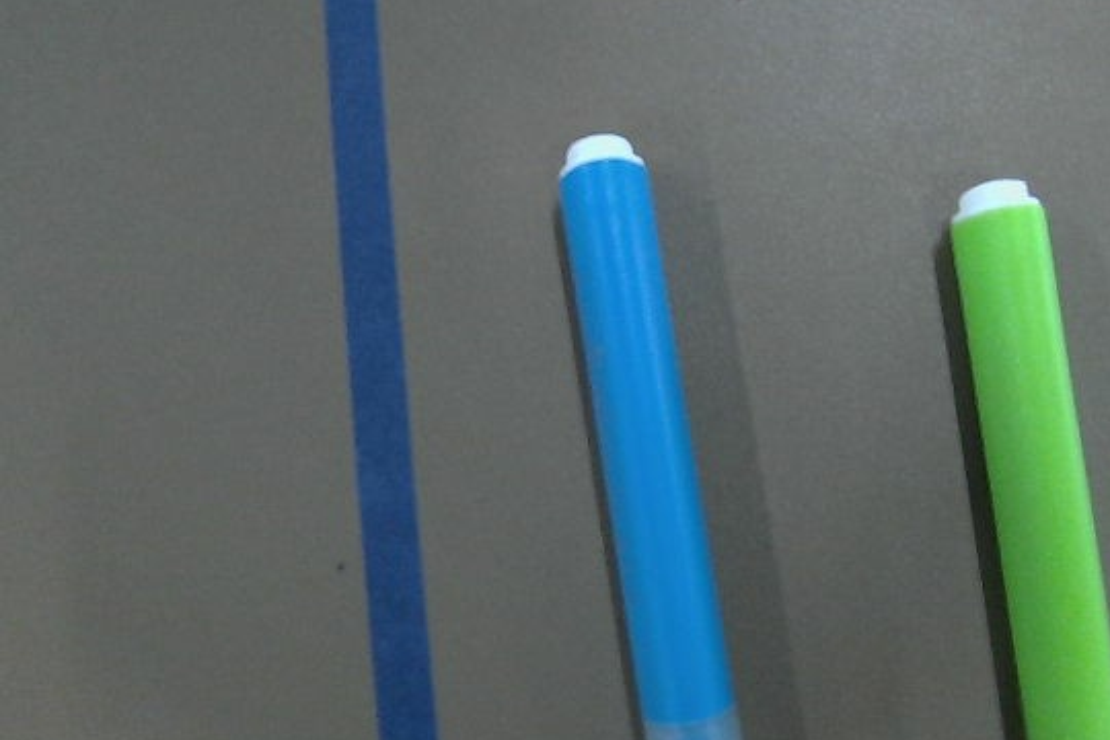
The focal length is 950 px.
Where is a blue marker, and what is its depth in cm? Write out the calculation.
Pixel: (673, 621)
Opposite edges: (609, 503), (698, 488)
Size in pixels = √((698 - 609)² + (503 - 488)²) = 90 px
Physical size ≈ 1.5 cm
Distance = focal length × physical size / size in pixels = 950 × 1.5 / 90 = 15.8 cm
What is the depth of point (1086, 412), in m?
0.165
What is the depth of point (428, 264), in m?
0.173
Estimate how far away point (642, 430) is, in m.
0.153
